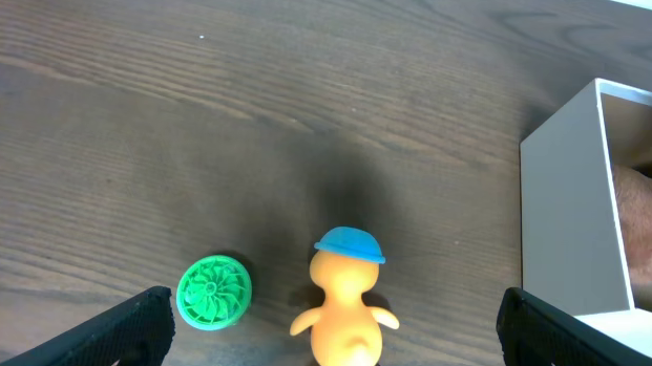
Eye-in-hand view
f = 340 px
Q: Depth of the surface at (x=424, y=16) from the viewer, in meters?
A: Its depth is about 0.435 m.
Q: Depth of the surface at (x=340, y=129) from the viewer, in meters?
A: Its depth is about 0.345 m.
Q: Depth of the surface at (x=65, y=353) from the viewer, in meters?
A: Its depth is about 0.060 m.
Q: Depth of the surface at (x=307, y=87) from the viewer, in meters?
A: Its depth is about 0.364 m.
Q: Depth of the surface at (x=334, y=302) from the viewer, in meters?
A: Its depth is about 0.238 m.
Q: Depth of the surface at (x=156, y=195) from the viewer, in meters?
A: Its depth is about 0.295 m.
